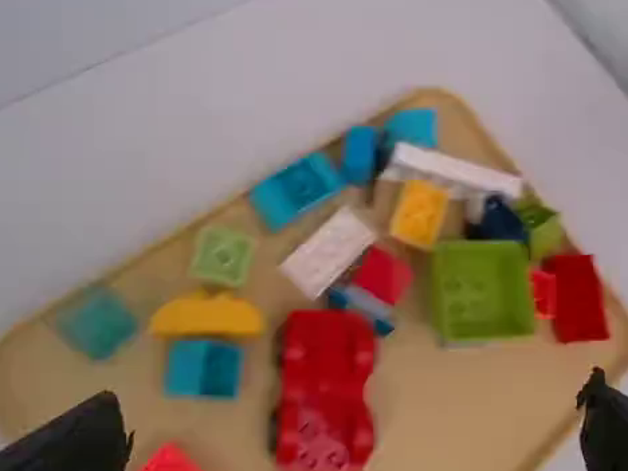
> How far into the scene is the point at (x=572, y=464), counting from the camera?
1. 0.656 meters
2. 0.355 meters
2
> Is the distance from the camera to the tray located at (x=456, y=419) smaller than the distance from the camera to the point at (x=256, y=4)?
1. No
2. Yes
2
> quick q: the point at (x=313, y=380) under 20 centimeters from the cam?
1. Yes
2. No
2
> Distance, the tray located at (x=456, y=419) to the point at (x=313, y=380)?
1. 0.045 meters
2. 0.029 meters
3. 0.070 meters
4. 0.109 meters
4
